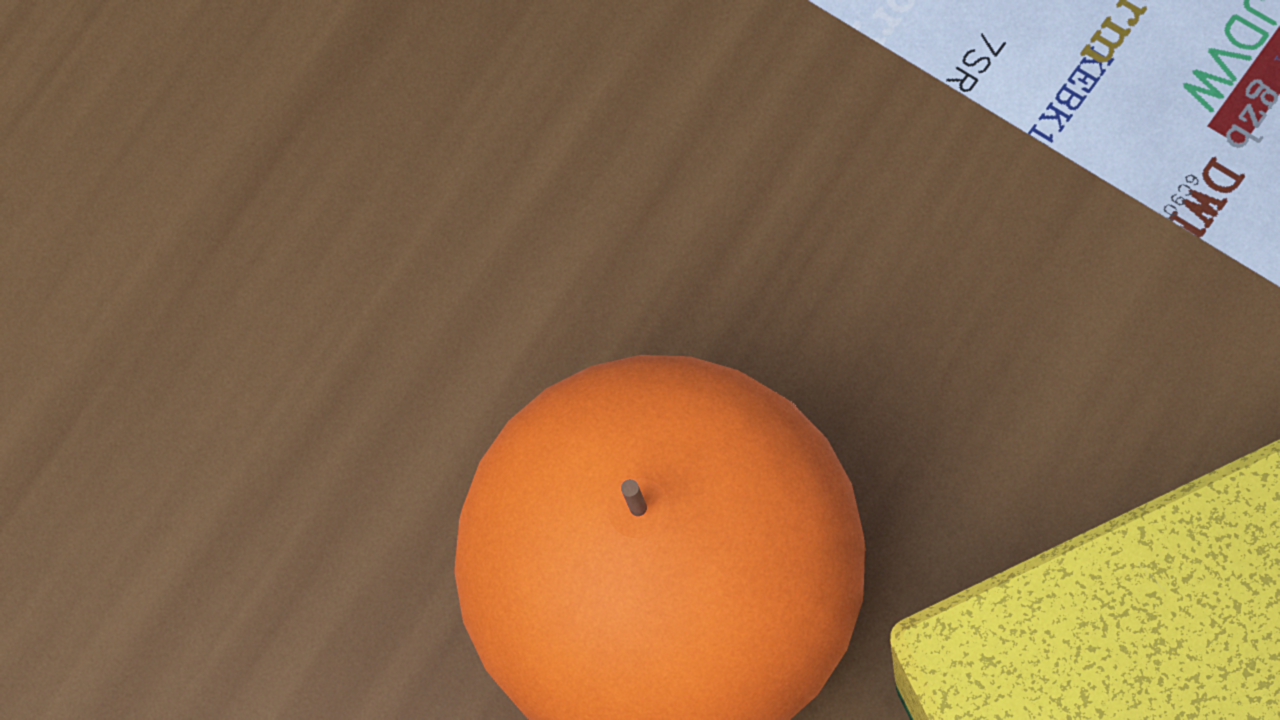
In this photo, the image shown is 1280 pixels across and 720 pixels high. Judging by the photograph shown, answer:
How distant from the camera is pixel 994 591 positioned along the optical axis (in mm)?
386

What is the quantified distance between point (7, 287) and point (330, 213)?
58 mm

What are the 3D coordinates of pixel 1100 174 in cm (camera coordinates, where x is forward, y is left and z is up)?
(44.5, -7.7, 3.1)

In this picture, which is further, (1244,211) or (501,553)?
(1244,211)

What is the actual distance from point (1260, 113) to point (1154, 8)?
26 mm

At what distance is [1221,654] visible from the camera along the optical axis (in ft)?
1.25

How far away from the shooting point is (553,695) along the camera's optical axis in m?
0.38

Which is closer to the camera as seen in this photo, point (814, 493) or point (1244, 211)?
point (814, 493)

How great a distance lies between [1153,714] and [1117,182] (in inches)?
4.12

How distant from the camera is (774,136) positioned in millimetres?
455

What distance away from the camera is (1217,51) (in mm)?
450

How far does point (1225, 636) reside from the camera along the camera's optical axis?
0.38 m

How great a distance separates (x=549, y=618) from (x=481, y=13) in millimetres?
135

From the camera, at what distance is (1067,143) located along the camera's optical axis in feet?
1.47

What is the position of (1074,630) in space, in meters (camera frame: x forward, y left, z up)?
(0.383, -0.063, -0.039)

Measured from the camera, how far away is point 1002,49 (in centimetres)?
45.5

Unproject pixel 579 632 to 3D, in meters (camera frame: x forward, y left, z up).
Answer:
(0.376, 0.009, -0.039)

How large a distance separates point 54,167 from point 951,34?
0.522 ft

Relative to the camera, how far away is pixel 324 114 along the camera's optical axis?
0.47m

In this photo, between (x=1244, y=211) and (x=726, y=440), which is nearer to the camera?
(x=726, y=440)

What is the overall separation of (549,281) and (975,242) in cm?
7.2
